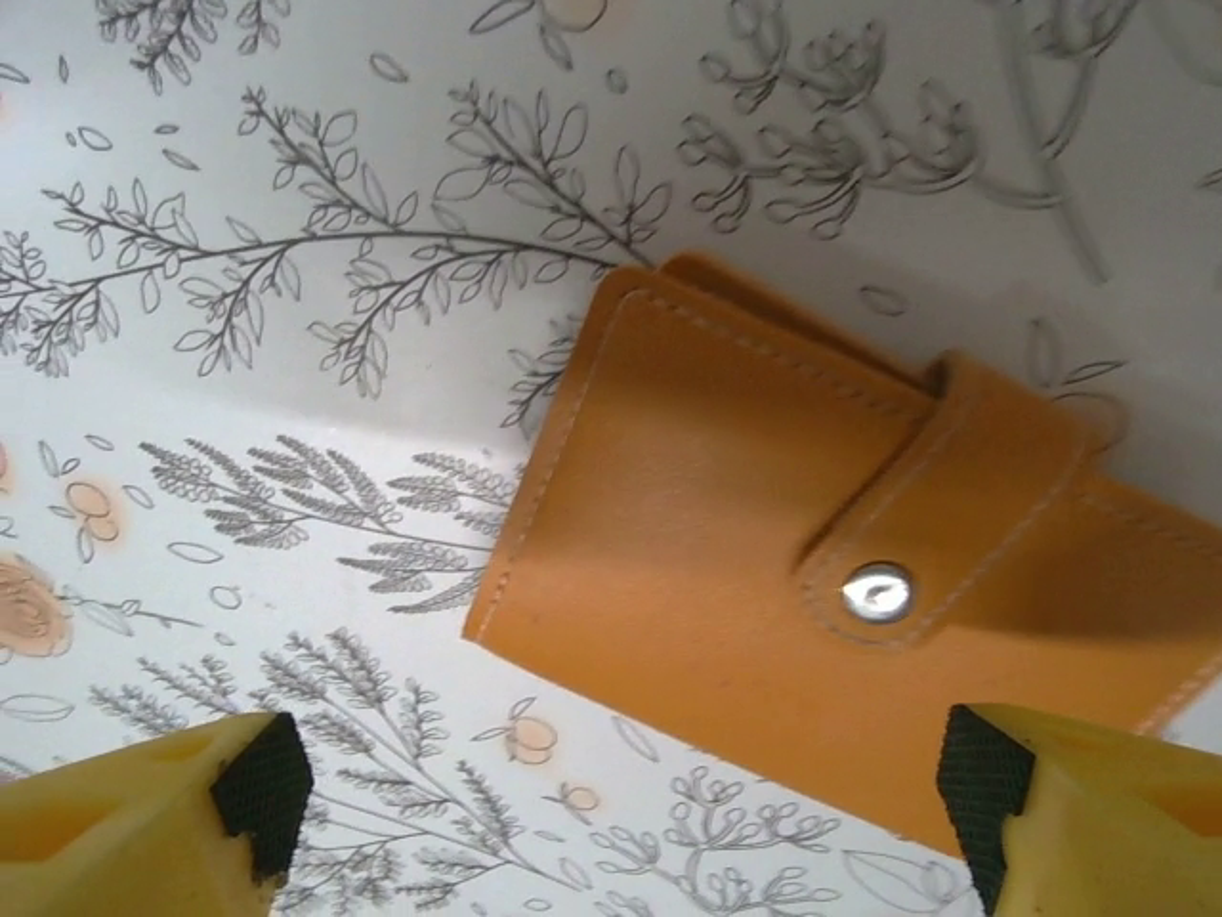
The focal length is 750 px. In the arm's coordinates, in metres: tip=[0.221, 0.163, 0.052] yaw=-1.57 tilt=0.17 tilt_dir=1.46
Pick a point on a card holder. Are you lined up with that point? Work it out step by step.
Card holder: at (764, 535)
Where the gripper would land: (651, 610)
Offset right in the image ≈ 0.017 m
Offset up in the image ≈ 0.015 m
Image right, in the arm's axes = (cos(yaw), sin(yaw)) = (cos(-1.57), sin(-1.57)) = (0.001, -1.000)
Image up, in the arm's axes = (-sin(yaw), cos(yaw)) = (1.000, 0.001)
Move = offset right × image right + offset up × image up = 0.017 × (0.001, -1.000) + 0.015 × (1.000, 0.001) = (0.015, -0.017) m
New position = tip + move = (0.221, 0.163) + (0.015, -0.017) = (0.236, 0.146) m
Length of the move = √(0.015² + (-0.017)²) = 0.023 m
Lined up (within 0.02 m)? 0.023 ≥ 0.02, so no
